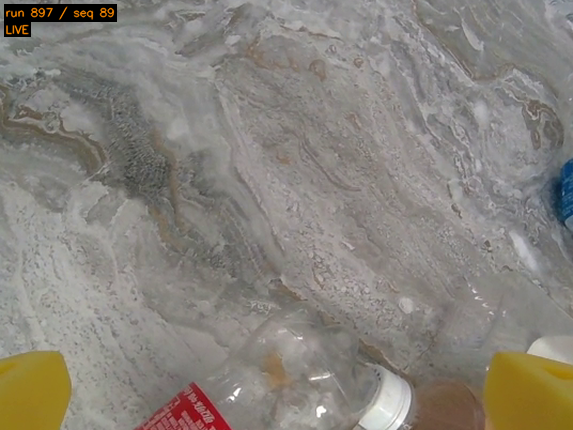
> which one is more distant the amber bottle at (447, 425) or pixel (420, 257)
pixel (420, 257)
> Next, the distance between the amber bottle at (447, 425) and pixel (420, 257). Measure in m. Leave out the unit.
0.11
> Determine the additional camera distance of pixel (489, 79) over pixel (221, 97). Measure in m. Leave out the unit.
0.09
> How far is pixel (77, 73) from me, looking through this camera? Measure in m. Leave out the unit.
0.23
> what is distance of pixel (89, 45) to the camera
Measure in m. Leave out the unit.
0.24
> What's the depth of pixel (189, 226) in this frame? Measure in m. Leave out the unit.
0.23
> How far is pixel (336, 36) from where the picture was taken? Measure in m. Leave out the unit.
0.30
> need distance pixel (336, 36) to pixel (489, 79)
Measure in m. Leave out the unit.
0.14
